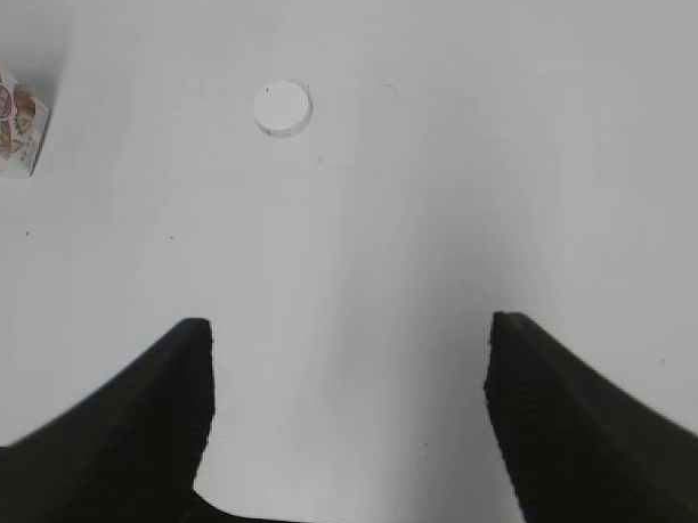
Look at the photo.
Operator: The surface at 631,107 is how far from the camera? Tell me briefly.
Robot: Roughly 14.1 inches from the viewpoint.
Operator: Using depth, how far is the surface at 199,87 from the surface at 163,248? Tell me briefly.
Robot: Just about 4.5 inches.
Operator: Along the viewing direction, how far away is the surface at 199,87? Tell me briefly.
Robot: Roughly 14.8 inches from the viewpoint.
